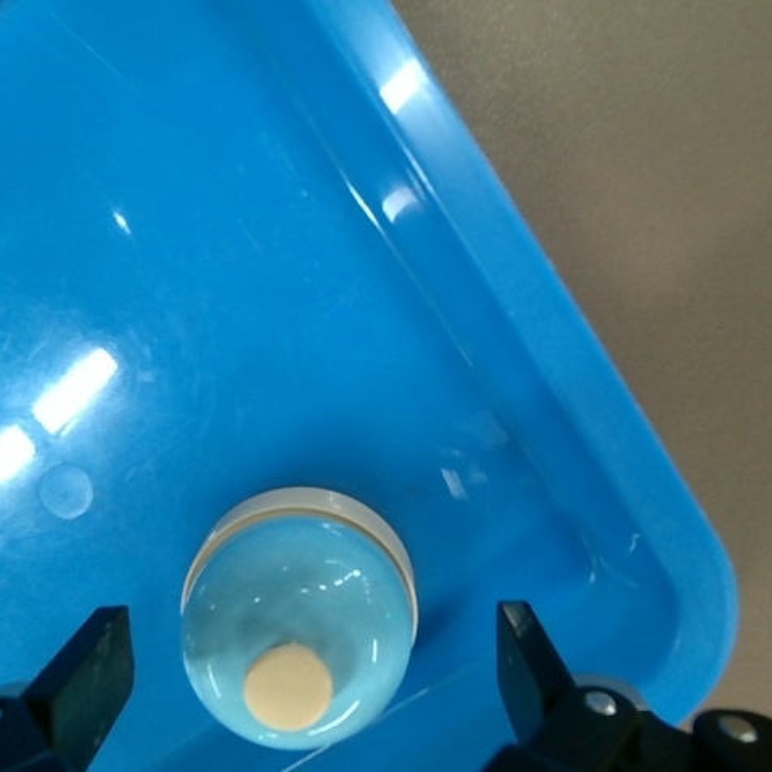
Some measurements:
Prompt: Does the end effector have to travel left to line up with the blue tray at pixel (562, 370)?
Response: No.

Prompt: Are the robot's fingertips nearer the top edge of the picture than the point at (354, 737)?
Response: Yes.

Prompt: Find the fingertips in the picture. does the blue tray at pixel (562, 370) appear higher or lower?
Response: Higher.

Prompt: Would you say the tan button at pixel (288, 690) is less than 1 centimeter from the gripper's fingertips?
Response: No.

